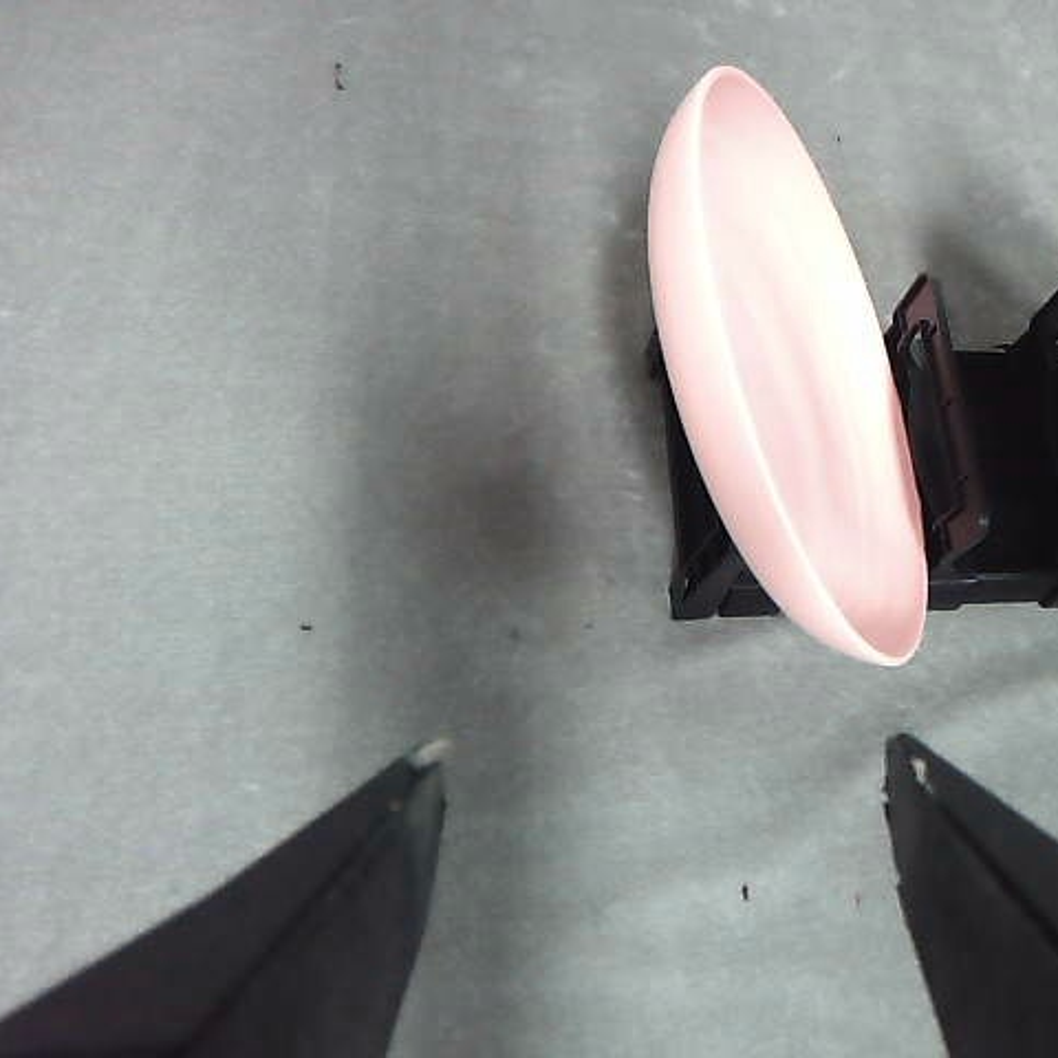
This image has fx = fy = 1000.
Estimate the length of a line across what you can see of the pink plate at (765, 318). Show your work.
Real span: about 16.8 cm
Edge pixels: (700, 82), (858, 658)
Span in pixels = sqrt((858 - 700)^2 + (658 - 82)^2) = 597 px
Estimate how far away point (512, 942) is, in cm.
33.7
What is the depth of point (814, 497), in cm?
35.5
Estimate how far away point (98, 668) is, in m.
0.34
